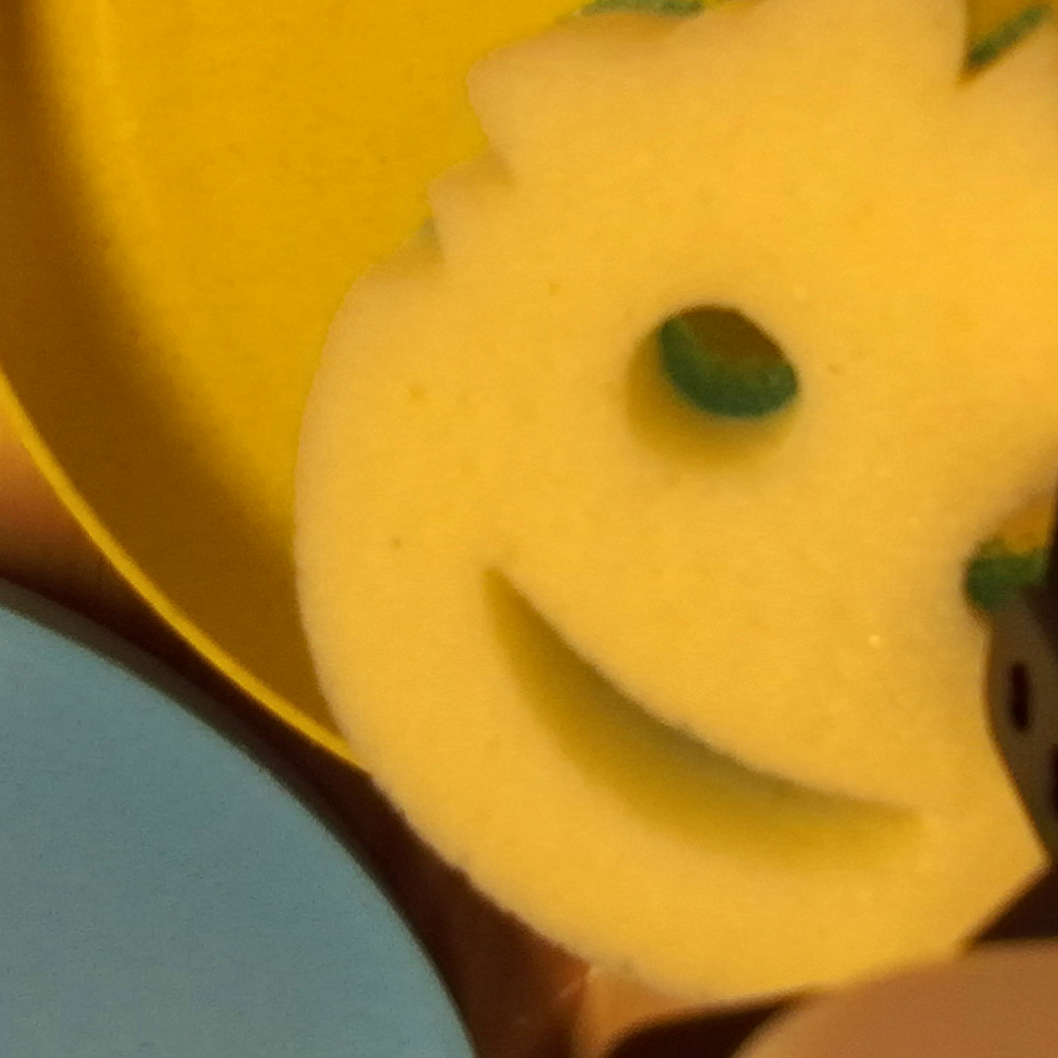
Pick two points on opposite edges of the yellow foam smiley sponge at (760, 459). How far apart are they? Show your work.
Real span ≈ 9.4 cm
Edge pixels: (484, 890), (1044, 19)
Span in the image = √((1044 - 484)² + (890 - 19)²) = 1035 px
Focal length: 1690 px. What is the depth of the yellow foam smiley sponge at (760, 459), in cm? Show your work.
Distance from the camera = focal length · real span / span in the image = 1690 · 9.4 / 1035 = 15.3 cm
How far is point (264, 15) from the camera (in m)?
0.221
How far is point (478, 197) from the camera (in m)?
0.147
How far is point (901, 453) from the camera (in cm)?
14.9
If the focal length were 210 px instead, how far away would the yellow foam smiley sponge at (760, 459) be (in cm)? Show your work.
Distance from the camera = focal length · real span / span in the image = 210 · 9.4 / 1035 = 1.9 cm
